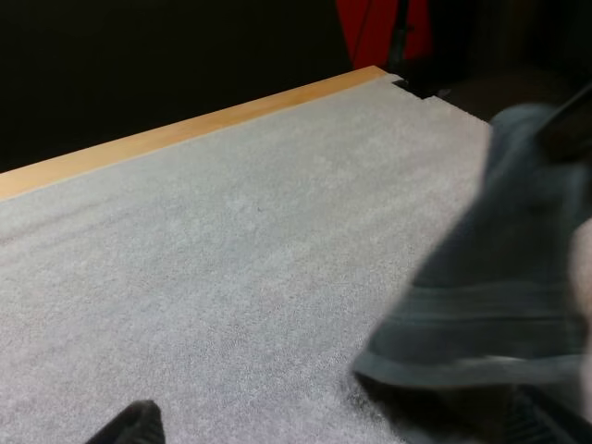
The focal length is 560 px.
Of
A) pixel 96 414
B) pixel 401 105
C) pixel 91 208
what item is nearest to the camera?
pixel 96 414

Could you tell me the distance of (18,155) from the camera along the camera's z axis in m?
0.85

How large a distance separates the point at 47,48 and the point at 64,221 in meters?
0.36

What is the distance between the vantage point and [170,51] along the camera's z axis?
3.045ft

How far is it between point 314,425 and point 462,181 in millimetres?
377

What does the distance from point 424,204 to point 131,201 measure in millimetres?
334

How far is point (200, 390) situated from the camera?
1.492 feet

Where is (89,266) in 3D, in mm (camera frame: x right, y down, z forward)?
(-217, 35, 559)

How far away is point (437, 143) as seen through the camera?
0.76m

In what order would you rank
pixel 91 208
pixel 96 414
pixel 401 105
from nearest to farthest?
pixel 96 414 → pixel 91 208 → pixel 401 105

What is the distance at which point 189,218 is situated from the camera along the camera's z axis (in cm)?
62.1

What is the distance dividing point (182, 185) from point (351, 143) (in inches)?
9.04

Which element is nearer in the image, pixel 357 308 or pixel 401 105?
pixel 357 308

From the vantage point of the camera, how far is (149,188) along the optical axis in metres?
0.66

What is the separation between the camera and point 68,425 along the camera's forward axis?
0.43 m

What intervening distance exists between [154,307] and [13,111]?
50.7 cm

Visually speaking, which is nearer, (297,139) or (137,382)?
(137,382)

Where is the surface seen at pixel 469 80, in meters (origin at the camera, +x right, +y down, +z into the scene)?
(0.264, -0.250, 0.934)

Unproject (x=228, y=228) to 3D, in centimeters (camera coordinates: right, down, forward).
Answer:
(-8.8, -0.4, 61.0)

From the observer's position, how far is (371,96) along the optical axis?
0.85 meters

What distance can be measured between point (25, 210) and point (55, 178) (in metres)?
0.07

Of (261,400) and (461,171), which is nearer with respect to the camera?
(261,400)

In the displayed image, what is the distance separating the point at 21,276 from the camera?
545 millimetres
